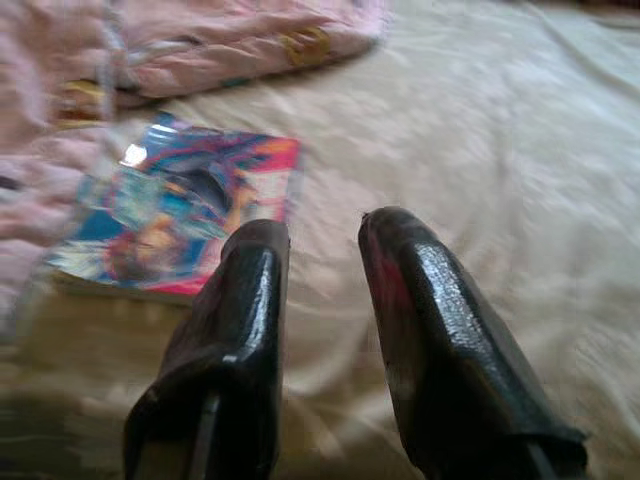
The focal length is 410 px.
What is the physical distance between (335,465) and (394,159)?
0.943 feet

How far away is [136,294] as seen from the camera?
10.66 inches

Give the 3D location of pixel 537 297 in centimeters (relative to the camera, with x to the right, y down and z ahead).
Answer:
(16.4, 4.6, 29.5)

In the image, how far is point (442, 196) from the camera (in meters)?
0.376

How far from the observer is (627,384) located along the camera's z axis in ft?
0.853

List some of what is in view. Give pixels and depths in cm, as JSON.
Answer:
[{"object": "book", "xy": [175, 214], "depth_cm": 31.8}]

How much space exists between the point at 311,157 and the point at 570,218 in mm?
251

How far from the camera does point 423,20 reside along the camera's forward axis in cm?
75.9

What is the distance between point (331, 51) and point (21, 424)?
0.529 metres

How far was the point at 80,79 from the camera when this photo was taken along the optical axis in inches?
15.89

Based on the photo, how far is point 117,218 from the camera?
0.305 m

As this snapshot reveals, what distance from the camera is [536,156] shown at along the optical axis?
439mm

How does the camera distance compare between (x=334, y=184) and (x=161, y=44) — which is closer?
(x=334, y=184)

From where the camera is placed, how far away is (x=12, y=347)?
262mm

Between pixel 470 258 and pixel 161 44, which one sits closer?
pixel 470 258

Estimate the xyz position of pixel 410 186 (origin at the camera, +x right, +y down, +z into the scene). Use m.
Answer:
(0.090, -0.047, 0.386)

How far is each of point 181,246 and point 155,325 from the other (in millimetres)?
60

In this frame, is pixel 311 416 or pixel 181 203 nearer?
pixel 311 416
